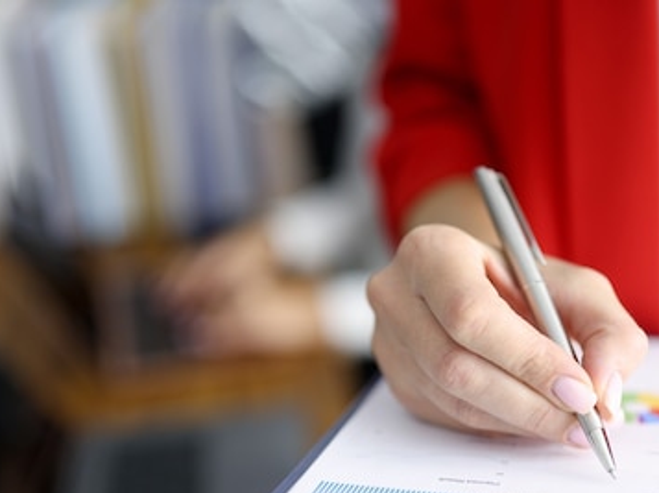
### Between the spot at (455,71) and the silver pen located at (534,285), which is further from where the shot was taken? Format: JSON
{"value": "spot at (455,71)"}

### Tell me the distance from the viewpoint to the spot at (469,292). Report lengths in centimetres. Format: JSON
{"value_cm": 42.4}

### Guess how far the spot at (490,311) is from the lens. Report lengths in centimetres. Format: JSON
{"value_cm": 42.1}

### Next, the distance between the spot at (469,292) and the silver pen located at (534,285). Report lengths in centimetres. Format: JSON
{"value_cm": 2.3}

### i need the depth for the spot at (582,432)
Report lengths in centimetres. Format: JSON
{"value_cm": 42.7}

